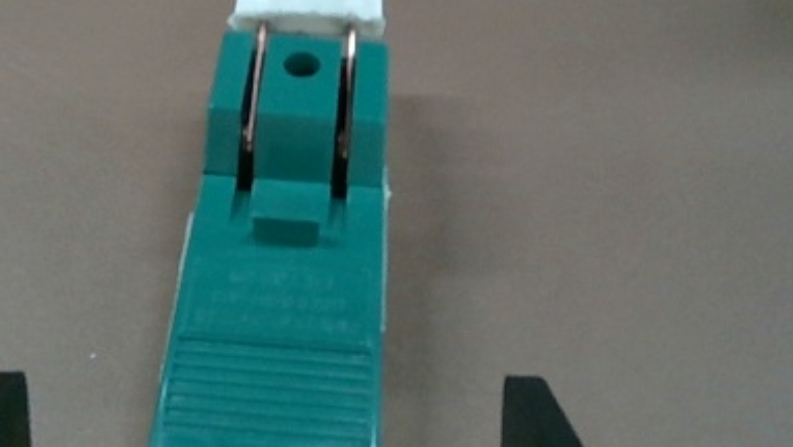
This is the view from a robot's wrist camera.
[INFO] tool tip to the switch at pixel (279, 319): 21 millimetres
